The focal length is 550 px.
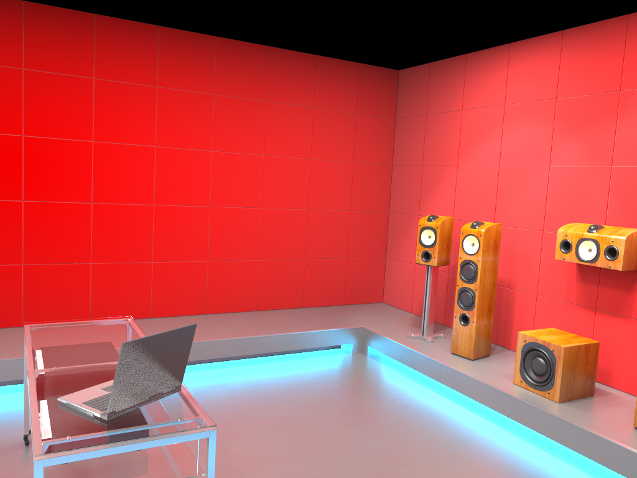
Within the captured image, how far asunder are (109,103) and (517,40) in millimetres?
3359

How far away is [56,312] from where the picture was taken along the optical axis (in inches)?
177

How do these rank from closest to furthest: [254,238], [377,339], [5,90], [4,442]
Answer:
[4,442] → [5,90] → [377,339] → [254,238]

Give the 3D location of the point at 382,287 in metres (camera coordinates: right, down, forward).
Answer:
(0.70, 0.53, 6.05)

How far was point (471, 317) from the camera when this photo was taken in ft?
13.7

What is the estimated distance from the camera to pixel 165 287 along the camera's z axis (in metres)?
4.90

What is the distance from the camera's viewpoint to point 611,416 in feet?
10.7

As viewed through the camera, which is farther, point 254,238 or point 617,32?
point 254,238

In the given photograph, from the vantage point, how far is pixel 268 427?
134 inches

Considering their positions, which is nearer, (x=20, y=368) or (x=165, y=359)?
(x=165, y=359)

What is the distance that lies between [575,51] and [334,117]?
2.28 metres

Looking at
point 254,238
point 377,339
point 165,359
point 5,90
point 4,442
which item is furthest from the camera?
point 254,238

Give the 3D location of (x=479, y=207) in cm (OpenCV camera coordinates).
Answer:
(141, -27, 482)

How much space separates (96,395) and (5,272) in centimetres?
282

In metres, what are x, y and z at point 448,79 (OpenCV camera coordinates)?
(1.22, -1.49, 5.17)

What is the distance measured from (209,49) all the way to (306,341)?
2.68 m

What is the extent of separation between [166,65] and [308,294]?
254 centimetres

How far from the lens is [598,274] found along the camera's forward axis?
3.84 m

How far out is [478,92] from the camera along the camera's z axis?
484 centimetres

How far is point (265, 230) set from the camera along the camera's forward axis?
5.30m

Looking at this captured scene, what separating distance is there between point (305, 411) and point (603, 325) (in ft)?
7.00

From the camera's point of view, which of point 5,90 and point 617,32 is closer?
point 617,32

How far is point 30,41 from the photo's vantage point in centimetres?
418
